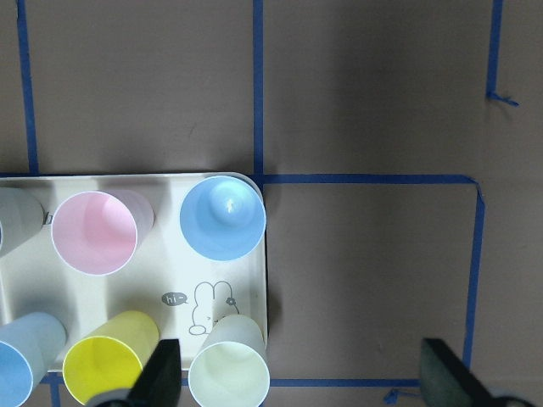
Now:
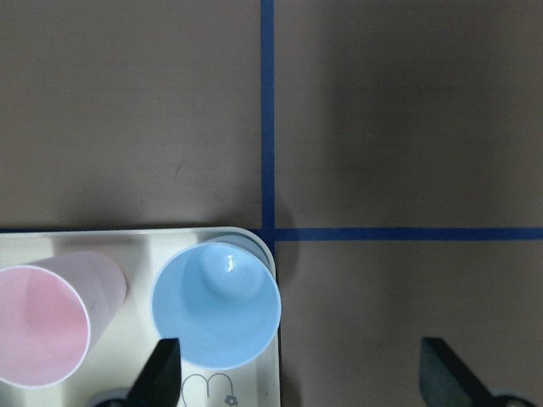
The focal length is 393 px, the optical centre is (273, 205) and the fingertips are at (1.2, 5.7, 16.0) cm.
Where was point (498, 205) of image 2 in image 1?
[427, 158]
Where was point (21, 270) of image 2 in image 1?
[84, 195]
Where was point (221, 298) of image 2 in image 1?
[223, 224]
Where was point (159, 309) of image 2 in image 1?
[184, 222]
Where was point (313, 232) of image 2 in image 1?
[291, 177]
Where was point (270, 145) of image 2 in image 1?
[260, 112]
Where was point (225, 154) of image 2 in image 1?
[226, 119]
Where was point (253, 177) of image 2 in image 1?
[247, 136]
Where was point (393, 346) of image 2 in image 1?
[348, 261]
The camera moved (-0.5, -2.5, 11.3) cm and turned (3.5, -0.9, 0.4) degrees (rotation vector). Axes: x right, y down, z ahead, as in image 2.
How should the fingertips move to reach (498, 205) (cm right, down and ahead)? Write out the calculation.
Same point in image 1: (427, 158)
Lens distortion: small
With the camera's turn undone = (427, 158) rotated by (-3.5, 0.9, -0.4) degrees = (433, 181)
Shift in x = 433 - 498 = -65 px
Pixels from centre = 433 - 273 = 160 px
Depth = (focal length * move right - pixels from centre * move ahead) / shift = (393 * (-0.5) - 160 * 11.3) / (-65) = (-196.5 - 1808) / (-65) = -2004.5 / (-65) = 30.8 cm
Right of the camera = (x - centre x) * depth / focal length = (498 - 273) * 30.8 / 393 = 17.6 cm
Down from the camera = (y - centre y) * depth / focal length = (205 - 205) * 30.8 / 393 = 0.0 cm
Offset = (right, down, depth) - fingertips = (17.6, 0.0, 30.8) - (1.2, 5.7, 16.0) = (16.4, -5.7, 14.8) cm
Between the fingers? no
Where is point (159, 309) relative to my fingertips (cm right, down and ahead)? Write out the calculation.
Same point in image 1: (184, 222)
Lens distortion: small
With the camera's turn undone = (184, 222) rotated by (-3.5, 0.9, -0.4) degrees = (190, 247)
Shift in y = 247 - 309 = -62 px
Pixels from centre = 247 - 205 = 42 px
Depth = (focal length * move down - pixels from centre * move ahead) / shift = (393 * (-2.5) - 42 * 11.3) / (-62) = (-982.5 - 474.6) / (-62) = -1457.1 / (-62) = 23.5 cm
Right of the camera = (x - centre x) * depth / focal length = (159 - 273) * 23.5 / 393 = -6.8 cm
Down from the camera = (y - centre y) * depth / focal length = (309 - 205) * 23.5 / 393 = 6.2 cm
Offset = (right, down, depth) - fingertips = (-6.8, 6.2, 23.5) - (1.2, 5.7, 16.0) = (-8.0, 0.5, 7.5) cm
Between the fingers? no
